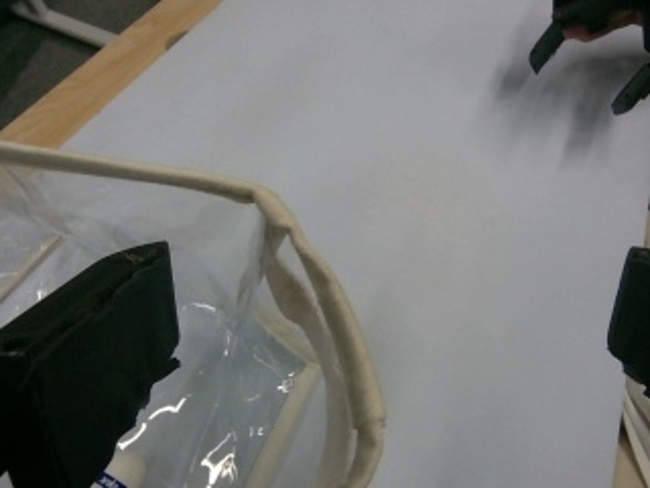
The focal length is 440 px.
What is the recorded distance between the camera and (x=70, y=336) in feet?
0.204

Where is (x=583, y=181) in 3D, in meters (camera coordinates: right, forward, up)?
(0.227, 0.371, 0.054)

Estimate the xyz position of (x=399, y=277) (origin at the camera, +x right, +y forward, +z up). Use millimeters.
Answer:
(56, 329, -25)

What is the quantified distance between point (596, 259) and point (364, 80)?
10.89 inches

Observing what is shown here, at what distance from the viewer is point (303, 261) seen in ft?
0.437

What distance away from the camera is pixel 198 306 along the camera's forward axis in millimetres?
323

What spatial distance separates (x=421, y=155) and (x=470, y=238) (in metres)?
0.095

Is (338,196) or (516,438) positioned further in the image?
(338,196)

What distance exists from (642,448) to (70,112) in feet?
1.959

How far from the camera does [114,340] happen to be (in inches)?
2.82

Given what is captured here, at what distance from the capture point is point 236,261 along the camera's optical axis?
0.343m

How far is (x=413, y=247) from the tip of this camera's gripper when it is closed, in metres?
0.237

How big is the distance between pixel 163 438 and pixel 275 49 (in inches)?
15.62

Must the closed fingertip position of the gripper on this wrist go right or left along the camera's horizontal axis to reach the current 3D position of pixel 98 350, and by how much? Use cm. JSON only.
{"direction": "left", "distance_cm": 5.1}

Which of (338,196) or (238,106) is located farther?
(238,106)

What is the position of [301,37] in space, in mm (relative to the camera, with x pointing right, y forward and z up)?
(-26, 494, 232)

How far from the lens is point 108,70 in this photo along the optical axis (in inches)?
20.18

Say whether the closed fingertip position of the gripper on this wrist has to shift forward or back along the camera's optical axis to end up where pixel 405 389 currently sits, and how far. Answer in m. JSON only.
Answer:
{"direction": "forward", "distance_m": 0.174}

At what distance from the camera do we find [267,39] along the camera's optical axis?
19.51 inches

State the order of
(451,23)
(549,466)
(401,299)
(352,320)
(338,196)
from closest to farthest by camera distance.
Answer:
1. (352,320)
2. (549,466)
3. (401,299)
4. (338,196)
5. (451,23)

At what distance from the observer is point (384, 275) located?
0.331m

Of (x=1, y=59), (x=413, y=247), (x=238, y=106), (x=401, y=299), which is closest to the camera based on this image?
(x=401, y=299)

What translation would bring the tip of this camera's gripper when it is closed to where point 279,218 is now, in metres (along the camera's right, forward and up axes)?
(-0.030, 0.021, 0.014)

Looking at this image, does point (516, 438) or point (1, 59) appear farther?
point (1, 59)

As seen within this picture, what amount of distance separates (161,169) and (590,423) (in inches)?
11.35

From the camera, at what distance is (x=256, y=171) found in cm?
39.3

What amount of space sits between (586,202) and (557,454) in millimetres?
208
